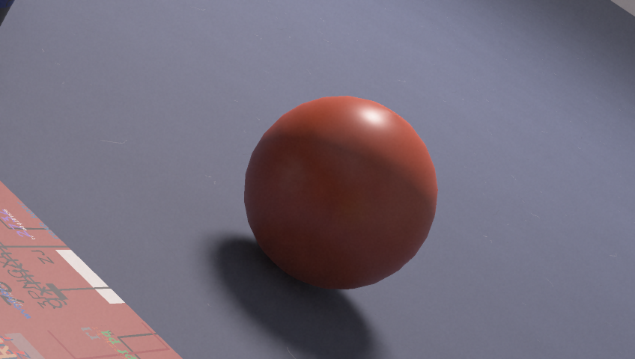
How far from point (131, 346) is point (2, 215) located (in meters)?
0.039

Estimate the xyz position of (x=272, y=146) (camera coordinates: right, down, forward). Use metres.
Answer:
(-0.013, -0.009, 0.374)

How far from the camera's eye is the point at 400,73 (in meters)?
0.795

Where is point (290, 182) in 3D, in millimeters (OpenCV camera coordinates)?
(-8, 1, 366)

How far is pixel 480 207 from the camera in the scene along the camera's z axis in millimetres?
605

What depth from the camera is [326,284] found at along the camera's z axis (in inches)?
14.96

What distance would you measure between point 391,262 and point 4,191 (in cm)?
14.4

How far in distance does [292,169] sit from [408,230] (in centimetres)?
3.7

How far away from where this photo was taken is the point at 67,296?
0.771 ft

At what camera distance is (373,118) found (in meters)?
0.374

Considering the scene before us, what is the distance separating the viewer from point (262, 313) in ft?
1.170

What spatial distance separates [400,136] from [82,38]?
0.165 metres

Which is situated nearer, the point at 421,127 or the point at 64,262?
the point at 64,262

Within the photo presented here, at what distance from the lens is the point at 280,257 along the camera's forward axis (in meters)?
0.377

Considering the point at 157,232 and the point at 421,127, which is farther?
the point at 421,127

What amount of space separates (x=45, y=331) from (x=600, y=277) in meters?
0.434

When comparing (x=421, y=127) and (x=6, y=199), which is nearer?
(x=6, y=199)

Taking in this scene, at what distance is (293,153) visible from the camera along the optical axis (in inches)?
14.49

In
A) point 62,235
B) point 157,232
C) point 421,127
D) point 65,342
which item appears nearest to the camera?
point 65,342

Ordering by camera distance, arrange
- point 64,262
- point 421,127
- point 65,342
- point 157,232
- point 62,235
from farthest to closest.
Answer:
point 421,127 > point 157,232 > point 62,235 > point 64,262 > point 65,342

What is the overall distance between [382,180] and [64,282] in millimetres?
141

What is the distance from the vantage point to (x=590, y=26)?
214.7 centimetres

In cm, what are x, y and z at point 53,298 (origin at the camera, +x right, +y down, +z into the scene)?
(-4.6, 2.1, 23.2)
